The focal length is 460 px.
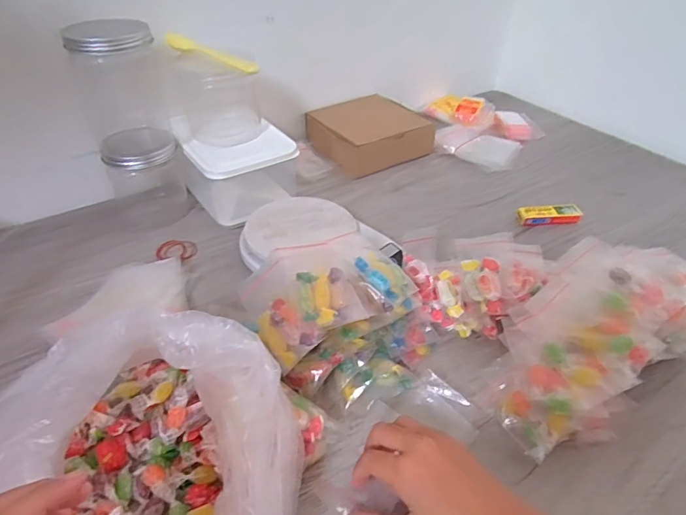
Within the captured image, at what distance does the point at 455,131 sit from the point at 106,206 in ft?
1.80

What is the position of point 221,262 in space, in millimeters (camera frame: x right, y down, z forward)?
(-147, 6, 558)

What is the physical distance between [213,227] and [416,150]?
33.5 centimetres

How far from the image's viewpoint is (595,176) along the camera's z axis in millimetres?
718

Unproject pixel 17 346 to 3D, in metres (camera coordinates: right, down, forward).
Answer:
(-0.321, 0.088, 0.455)

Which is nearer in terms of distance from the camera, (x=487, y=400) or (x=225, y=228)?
(x=487, y=400)

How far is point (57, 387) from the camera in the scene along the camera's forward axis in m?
0.29

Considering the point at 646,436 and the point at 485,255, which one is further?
the point at 485,255

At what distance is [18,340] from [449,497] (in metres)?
0.43

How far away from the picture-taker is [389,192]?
700 mm

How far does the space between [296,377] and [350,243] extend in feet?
0.42

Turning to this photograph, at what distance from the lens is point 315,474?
36.4 cm

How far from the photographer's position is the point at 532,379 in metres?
0.38

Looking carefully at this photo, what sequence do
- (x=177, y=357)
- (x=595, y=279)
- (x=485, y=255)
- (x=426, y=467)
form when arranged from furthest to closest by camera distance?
(x=485, y=255) > (x=595, y=279) > (x=177, y=357) > (x=426, y=467)

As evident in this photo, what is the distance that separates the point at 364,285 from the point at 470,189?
373 mm

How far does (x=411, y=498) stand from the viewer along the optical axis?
0.979 feet

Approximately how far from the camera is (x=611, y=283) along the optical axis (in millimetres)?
396

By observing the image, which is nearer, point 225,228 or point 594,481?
point 594,481

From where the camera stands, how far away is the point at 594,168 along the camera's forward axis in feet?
2.39

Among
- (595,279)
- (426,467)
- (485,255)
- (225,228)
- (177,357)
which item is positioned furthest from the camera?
(225,228)

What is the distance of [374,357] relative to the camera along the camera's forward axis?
426 mm

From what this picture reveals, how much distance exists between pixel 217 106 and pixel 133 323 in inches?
15.00

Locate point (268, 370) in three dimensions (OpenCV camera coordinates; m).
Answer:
(-0.053, 0.081, 0.332)
